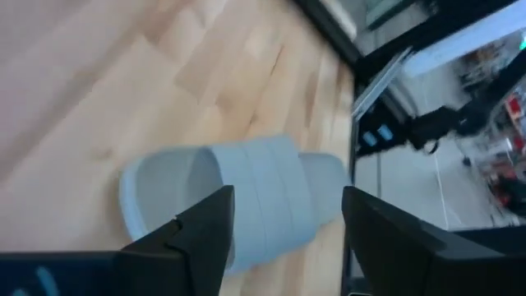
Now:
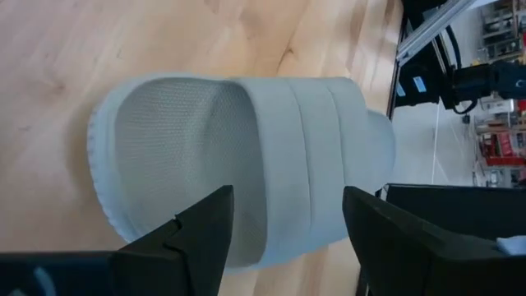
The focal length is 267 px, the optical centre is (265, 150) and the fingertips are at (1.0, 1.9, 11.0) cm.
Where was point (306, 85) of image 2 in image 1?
[252, 143]
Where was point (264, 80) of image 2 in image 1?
[225, 144]
